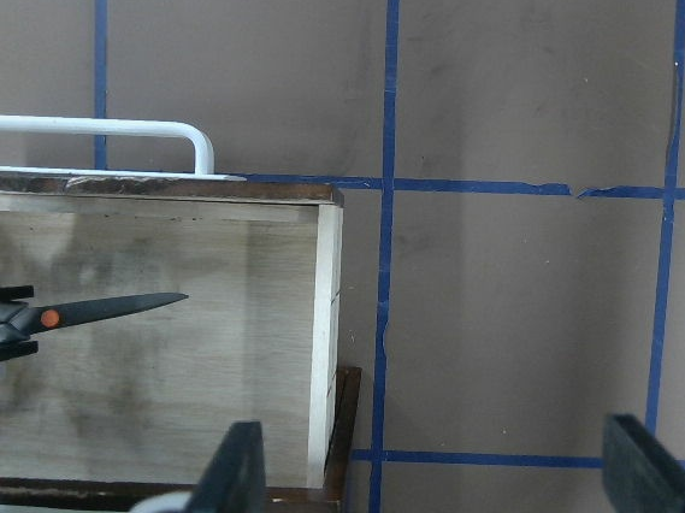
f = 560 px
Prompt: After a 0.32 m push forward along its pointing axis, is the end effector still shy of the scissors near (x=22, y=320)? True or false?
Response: false

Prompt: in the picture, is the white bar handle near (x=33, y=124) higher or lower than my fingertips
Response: higher

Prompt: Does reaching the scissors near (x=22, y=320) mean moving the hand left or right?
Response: left

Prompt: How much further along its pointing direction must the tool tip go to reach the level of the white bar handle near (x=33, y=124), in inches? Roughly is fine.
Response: 6 in

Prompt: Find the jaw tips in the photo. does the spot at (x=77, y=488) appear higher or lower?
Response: lower

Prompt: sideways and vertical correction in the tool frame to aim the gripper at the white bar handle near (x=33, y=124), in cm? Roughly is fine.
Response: 21 cm left, then 10 cm up

